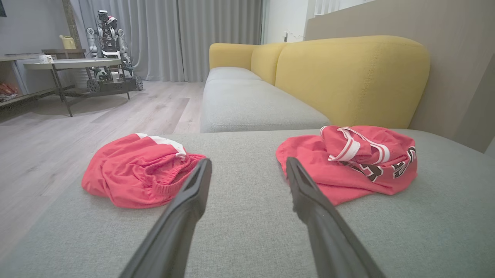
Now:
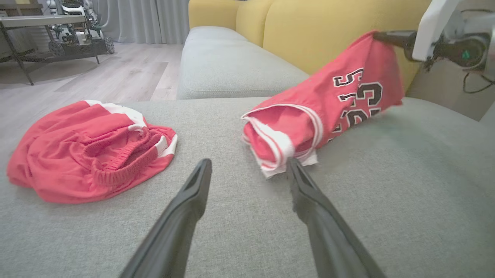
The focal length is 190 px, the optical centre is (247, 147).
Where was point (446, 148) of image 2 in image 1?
[436, 174]
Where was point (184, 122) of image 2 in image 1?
[212, 151]
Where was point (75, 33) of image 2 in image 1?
[111, 73]
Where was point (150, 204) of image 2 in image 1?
hidden
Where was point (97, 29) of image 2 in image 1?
[130, 70]
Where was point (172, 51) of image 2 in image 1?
[193, 88]
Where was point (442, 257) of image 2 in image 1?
[424, 260]
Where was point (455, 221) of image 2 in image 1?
[438, 233]
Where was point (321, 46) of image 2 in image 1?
[327, 86]
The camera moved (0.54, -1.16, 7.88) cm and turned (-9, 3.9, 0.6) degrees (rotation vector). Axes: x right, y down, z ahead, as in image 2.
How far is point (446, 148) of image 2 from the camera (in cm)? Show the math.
Match in image 1: (436, 174)
Lens distortion: too large to triangulate
Depth by eye ≈ 33.1 cm
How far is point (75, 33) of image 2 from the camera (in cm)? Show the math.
Match in image 1: (111, 73)
Lens distortion: too large to triangulate
Depth by eye ≈ 208.6 cm
